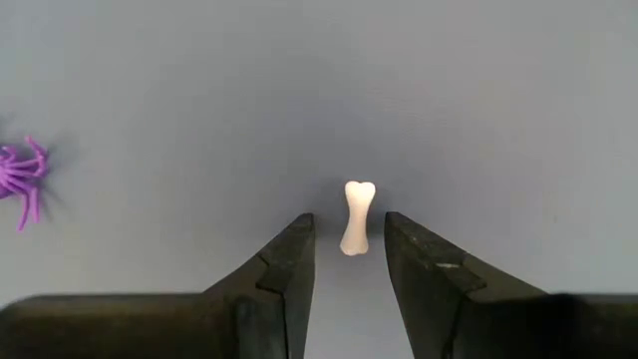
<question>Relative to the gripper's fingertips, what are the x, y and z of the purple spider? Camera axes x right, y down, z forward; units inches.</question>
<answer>-4.0, -0.7, -0.4</answer>
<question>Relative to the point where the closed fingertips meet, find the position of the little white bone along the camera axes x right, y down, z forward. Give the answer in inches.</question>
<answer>0.1, -0.3, -0.1</answer>
